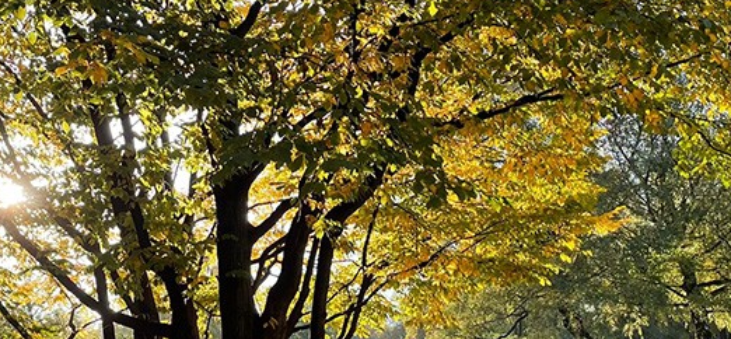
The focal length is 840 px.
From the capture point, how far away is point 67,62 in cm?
447

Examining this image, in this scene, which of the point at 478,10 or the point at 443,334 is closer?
the point at 478,10

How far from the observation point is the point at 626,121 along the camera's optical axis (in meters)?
27.3

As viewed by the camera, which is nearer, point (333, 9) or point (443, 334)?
point (333, 9)

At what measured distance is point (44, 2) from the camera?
12.3ft

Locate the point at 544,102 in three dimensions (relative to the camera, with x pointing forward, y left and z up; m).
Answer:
(6.26, -1.30, 0.48)

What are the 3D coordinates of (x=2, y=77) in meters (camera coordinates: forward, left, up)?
(6.13, 2.74, 0.69)

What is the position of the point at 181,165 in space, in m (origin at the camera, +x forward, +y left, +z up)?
(7.27, 1.63, 0.03)

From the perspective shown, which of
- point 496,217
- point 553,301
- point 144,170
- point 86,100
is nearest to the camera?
point 86,100

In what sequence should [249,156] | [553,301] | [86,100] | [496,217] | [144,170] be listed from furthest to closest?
1. [553,301]
2. [496,217]
3. [144,170]
4. [86,100]
5. [249,156]

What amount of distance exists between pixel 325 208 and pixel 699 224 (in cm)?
2190

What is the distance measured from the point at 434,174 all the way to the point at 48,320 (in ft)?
26.2

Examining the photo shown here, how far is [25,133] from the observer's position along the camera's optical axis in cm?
686

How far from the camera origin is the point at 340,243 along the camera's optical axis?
23.0 feet

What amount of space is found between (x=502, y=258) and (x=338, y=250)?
1.49 m

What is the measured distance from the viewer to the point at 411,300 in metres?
8.21

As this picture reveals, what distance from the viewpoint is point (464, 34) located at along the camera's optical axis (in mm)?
5375

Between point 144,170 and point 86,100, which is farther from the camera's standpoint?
point 144,170

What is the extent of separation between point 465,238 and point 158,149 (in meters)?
2.92

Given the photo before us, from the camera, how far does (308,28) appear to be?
479cm

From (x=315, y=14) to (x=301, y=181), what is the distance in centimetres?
129

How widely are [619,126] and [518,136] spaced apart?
848 inches

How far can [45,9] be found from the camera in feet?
12.9
